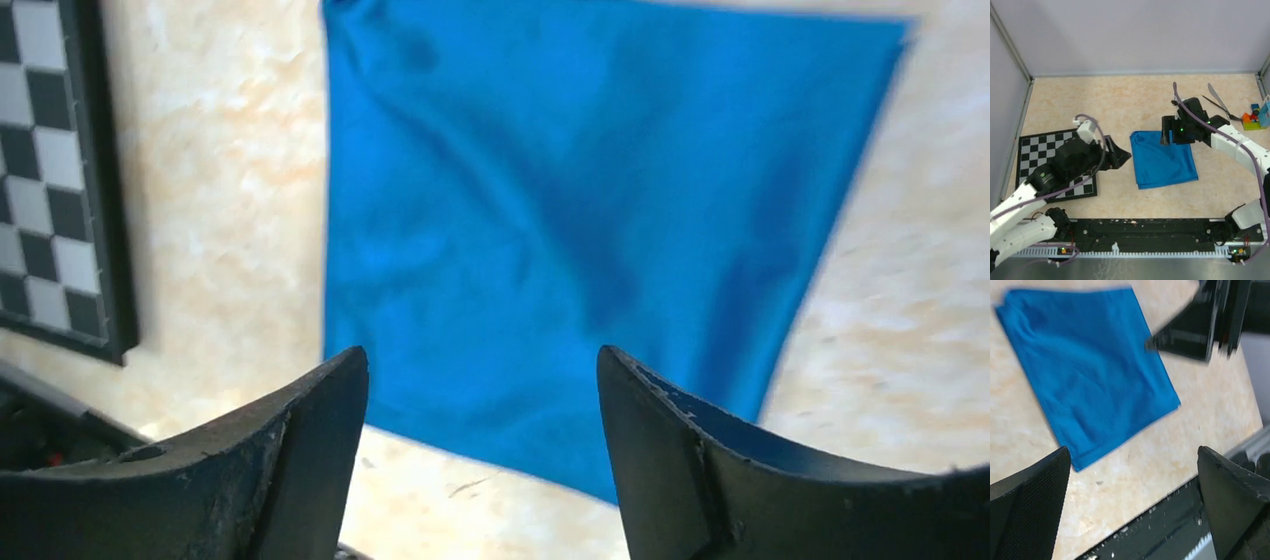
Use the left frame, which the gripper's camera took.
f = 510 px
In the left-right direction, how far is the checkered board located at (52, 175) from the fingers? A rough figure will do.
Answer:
About 281 mm to the left, I think.
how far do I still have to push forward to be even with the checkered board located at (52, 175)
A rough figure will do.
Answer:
Around 181 mm to go.
